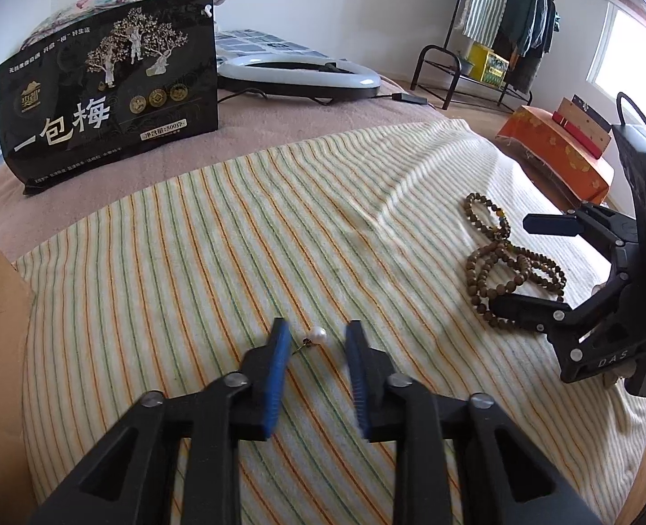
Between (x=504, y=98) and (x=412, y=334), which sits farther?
(x=504, y=98)

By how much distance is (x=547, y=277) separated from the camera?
181mm

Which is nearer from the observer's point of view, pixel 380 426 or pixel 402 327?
pixel 380 426

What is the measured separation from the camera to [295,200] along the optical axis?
18.2 centimetres

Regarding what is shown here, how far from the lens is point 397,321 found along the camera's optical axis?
139 millimetres

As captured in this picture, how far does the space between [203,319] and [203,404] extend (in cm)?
6.7

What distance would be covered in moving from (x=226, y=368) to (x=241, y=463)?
0.044 meters

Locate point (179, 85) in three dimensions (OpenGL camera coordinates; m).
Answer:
(-0.126, 0.157, -0.184)

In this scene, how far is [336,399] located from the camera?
11.2cm

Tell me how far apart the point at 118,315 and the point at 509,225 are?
0.304m

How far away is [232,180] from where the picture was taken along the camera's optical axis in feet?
0.610

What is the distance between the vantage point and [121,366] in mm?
99

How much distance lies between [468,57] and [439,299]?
2.167 m

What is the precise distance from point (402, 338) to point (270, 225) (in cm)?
10.0

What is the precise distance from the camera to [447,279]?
0.162 metres

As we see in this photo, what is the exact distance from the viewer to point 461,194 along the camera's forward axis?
22.3cm

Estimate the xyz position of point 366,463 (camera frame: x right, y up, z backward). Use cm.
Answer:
(1.9, -8.6, -9.5)

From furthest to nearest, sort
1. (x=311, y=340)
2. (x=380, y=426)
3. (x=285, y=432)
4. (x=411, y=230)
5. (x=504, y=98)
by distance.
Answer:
(x=504, y=98) > (x=411, y=230) > (x=311, y=340) > (x=285, y=432) > (x=380, y=426)

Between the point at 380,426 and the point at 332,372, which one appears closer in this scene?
the point at 380,426

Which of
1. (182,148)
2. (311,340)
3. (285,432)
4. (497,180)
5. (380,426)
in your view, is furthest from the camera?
(497,180)

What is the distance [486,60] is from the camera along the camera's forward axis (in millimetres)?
1293

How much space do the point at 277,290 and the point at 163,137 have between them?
0.637 ft

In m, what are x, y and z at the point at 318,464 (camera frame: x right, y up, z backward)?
(-0.001, -0.084, -0.093)
